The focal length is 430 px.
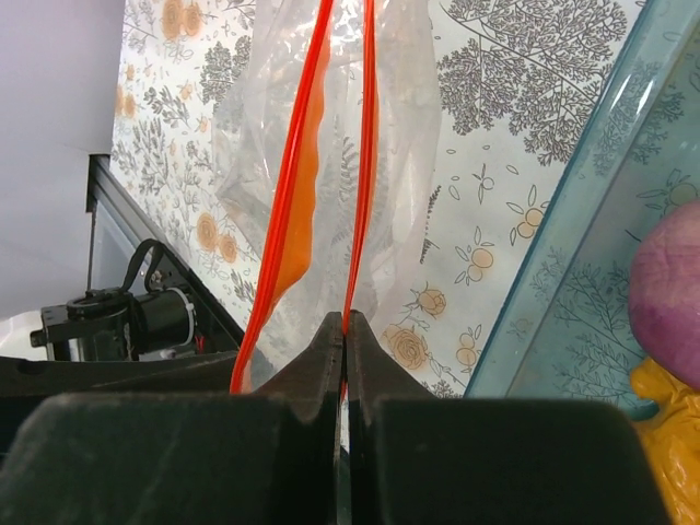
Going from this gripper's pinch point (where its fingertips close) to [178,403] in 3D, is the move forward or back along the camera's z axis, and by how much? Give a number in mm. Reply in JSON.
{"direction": "back", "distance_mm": 115}

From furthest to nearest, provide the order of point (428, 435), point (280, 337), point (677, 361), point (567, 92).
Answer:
point (280, 337)
point (567, 92)
point (677, 361)
point (428, 435)

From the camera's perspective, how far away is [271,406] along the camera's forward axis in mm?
35

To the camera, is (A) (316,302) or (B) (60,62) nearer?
(A) (316,302)

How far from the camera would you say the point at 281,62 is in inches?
12.88

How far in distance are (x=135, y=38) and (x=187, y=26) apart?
12.3 centimetres

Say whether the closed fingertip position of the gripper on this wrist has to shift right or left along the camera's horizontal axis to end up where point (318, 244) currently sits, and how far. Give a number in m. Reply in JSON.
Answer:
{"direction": "left", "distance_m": 0.023}

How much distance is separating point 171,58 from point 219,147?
5.09 inches

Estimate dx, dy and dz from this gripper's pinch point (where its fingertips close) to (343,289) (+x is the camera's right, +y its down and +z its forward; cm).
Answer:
(-0.3, -0.3, 17.0)

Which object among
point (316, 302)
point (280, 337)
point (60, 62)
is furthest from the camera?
point (60, 62)

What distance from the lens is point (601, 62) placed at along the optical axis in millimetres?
192

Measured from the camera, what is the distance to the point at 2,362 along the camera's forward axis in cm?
15.4

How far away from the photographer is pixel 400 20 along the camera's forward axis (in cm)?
25.0

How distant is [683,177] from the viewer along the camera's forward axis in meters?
0.178

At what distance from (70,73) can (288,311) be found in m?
0.443

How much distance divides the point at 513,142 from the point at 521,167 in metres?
0.014

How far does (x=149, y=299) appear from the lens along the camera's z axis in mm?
439

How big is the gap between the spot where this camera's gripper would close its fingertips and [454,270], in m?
0.125

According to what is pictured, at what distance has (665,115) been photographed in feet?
0.586

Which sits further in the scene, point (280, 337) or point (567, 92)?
point (280, 337)

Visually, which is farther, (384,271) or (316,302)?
(316,302)

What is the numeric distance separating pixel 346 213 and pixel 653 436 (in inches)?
8.41

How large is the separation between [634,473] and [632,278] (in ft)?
0.495

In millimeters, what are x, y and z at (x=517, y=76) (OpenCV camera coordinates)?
(85, -97, 216)

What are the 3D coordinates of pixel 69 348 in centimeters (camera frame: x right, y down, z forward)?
(-23.7, 6.9, 35.9)

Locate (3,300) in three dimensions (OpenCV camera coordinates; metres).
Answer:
(-0.526, 0.050, 0.645)

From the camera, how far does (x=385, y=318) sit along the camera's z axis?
29.3cm
